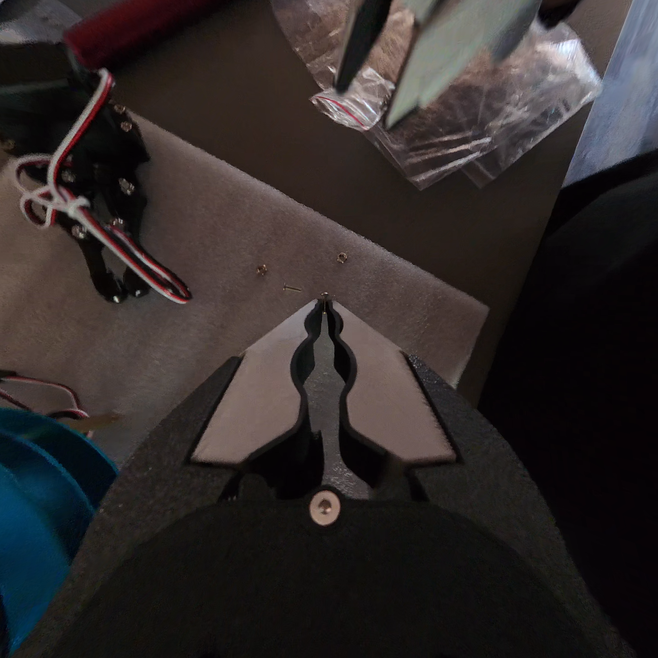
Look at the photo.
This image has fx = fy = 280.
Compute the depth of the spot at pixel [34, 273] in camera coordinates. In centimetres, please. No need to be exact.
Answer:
15 centimetres.
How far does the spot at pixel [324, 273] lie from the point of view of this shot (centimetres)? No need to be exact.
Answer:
16 centimetres.
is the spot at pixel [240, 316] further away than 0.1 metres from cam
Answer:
Yep.
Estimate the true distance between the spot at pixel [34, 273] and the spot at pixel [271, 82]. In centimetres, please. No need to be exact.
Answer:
18 centimetres.
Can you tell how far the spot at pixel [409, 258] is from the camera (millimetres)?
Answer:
168 millimetres.
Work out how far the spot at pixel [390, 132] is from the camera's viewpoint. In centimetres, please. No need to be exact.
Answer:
18 centimetres.
